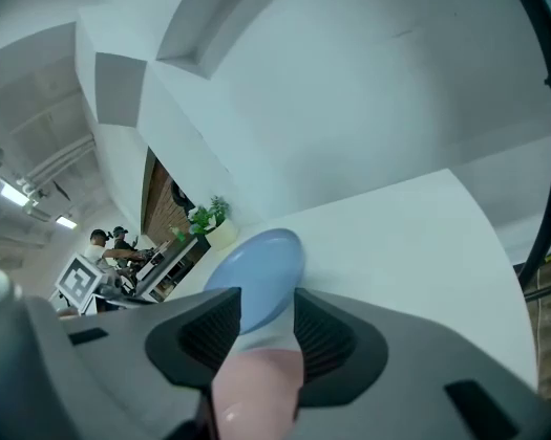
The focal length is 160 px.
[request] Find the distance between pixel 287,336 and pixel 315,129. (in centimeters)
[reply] 41.0 centimeters
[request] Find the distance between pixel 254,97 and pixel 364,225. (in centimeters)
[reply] 39.1 centimeters
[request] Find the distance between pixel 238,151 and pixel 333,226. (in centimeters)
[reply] 34.3 centimeters
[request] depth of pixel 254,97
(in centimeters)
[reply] 33.9 centimeters
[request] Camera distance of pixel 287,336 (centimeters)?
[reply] 18.0 centimeters
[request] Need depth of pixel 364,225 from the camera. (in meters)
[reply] 0.260 meters
